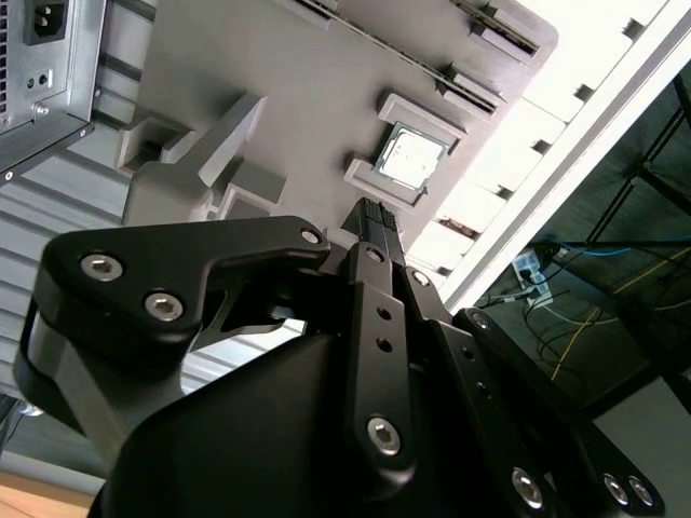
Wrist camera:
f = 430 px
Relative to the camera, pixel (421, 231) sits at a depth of 13in.
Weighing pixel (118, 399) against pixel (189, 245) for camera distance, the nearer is pixel (118, 399).
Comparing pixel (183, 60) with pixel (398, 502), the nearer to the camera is pixel (398, 502).
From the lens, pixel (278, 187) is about 11in away.
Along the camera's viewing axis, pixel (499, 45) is 9in out.
